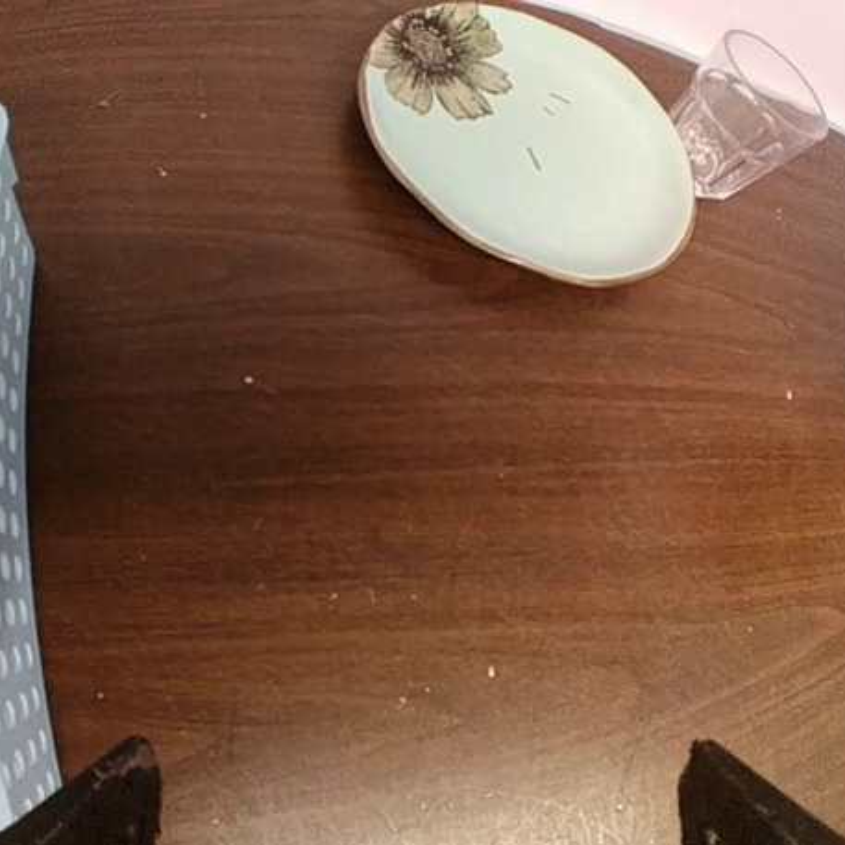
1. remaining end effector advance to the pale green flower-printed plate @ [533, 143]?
about 28.3 centimeters
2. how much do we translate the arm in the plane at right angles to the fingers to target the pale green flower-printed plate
right by 5.9 centimeters, up by 11.9 centimeters
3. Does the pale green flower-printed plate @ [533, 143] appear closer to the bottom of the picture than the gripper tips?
no
